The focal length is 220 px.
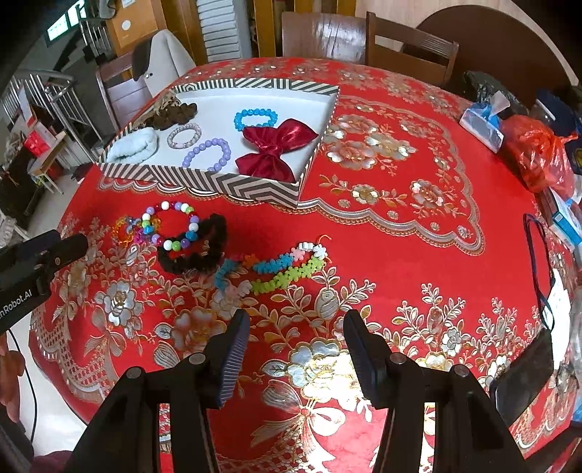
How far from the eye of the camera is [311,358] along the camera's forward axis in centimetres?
16.0

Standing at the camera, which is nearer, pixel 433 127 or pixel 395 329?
pixel 395 329

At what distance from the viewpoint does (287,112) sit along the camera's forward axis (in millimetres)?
279

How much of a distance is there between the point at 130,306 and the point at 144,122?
27.6 centimetres

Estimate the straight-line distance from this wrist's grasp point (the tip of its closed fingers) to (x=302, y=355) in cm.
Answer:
5.0

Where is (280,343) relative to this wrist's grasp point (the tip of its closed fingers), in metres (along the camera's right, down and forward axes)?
(-0.011, 0.029, 0.036)

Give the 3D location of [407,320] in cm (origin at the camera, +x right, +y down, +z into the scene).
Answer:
(9.8, 5.3, 16.9)

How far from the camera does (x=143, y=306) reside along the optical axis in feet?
0.576

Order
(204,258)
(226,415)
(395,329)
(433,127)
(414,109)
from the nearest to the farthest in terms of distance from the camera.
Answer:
(226,415), (395,329), (204,258), (433,127), (414,109)

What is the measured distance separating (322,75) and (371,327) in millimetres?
482

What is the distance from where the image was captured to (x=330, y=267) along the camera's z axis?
0.189 meters

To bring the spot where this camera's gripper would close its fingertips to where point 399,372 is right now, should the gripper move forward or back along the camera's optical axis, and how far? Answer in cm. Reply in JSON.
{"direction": "back", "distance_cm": 6.2}

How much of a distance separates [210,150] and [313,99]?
0.598 ft

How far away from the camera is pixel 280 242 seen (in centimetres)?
20.0

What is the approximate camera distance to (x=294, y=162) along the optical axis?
23.3 cm

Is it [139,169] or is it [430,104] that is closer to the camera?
[139,169]

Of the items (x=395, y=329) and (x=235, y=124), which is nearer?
(x=395, y=329)

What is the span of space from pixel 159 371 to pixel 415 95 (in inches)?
22.85

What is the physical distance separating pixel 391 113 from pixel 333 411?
1.361 ft

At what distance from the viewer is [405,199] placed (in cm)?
21.9

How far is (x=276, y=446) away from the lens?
131 millimetres

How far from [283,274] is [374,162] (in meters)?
0.176

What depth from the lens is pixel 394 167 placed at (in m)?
0.238

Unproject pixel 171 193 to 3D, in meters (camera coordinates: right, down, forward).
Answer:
(-0.142, -0.076, 0.227)

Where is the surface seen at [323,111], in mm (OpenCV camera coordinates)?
(44, -218, 280)

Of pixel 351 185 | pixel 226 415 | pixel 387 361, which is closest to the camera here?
pixel 387 361

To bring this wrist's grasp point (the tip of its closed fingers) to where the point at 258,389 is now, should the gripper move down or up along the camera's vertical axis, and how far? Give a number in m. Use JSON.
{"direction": "down", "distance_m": 0.064}
